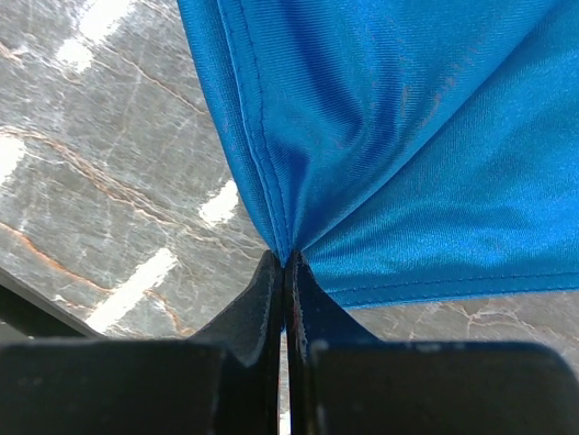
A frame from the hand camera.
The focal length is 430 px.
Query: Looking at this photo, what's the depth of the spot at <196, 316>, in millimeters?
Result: The spot at <196, 316> sits about 173 mm away.
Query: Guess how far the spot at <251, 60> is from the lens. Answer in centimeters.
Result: Looks like 11.8 cm.
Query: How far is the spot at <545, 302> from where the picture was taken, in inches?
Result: Its depth is about 6.4 in.
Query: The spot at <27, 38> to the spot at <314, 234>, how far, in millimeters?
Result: Looks like 103 mm.
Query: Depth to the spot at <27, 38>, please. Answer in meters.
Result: The spot at <27, 38> sits about 0.121 m away.
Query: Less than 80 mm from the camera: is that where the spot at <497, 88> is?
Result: nope
